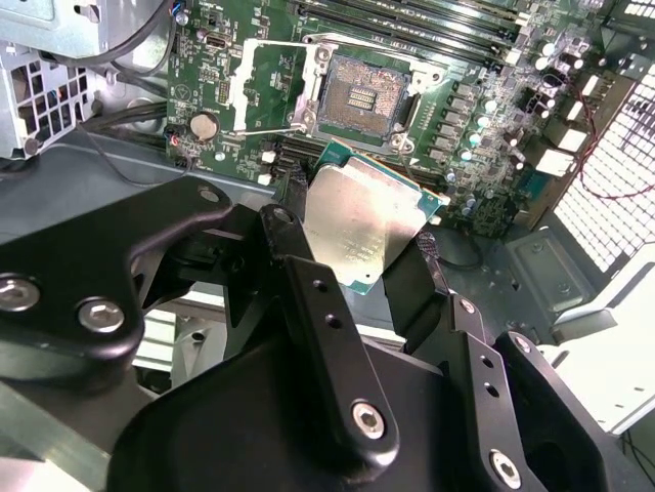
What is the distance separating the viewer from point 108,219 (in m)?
0.082

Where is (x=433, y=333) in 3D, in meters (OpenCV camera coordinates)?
(0.031, 0.026, 0.118)

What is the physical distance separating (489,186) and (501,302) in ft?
0.341

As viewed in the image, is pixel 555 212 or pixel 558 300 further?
pixel 555 212

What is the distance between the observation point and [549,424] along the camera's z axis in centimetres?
9.7

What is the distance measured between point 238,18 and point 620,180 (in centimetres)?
27.2

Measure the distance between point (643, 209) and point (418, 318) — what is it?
0.190 meters

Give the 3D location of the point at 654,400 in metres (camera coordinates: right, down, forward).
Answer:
(0.394, 0.187, 0.481)

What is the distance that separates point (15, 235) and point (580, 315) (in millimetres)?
331

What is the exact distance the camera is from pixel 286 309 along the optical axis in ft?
0.277

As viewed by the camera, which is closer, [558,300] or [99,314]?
[99,314]

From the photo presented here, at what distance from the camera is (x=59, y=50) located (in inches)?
8.36

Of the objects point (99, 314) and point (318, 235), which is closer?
point (99, 314)

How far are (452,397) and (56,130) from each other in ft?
1.028

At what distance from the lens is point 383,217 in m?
0.144

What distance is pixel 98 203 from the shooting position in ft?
0.899

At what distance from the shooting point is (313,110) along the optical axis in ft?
1.000

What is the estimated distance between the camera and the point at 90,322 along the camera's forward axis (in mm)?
62

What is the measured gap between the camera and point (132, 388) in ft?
0.216

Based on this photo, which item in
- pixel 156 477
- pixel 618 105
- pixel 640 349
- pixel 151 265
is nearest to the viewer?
pixel 156 477

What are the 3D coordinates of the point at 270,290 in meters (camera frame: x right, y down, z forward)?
(-0.013, 0.011, 0.093)

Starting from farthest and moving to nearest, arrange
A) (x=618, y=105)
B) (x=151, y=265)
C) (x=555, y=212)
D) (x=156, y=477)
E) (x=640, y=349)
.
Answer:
(x=640, y=349), (x=555, y=212), (x=618, y=105), (x=151, y=265), (x=156, y=477)

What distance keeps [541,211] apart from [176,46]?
0.303 m
